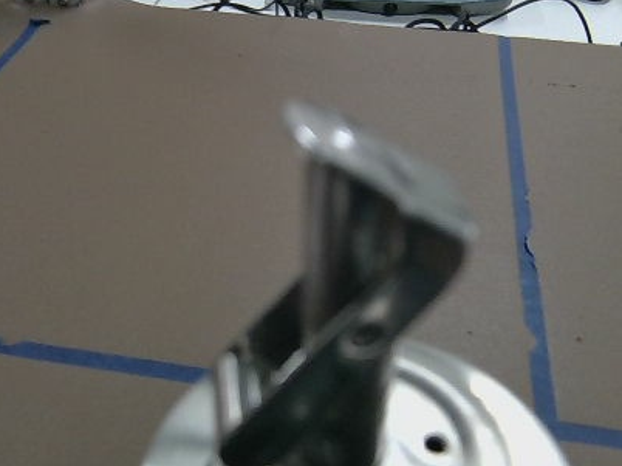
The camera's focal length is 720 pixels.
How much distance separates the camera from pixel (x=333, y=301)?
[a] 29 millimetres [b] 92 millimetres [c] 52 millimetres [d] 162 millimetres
[d]
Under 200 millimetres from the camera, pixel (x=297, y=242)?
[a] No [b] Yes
[a]
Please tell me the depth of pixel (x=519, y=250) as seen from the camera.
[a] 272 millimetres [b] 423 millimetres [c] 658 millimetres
[b]
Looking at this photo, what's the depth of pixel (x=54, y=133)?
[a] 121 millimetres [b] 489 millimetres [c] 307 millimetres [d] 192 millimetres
[b]
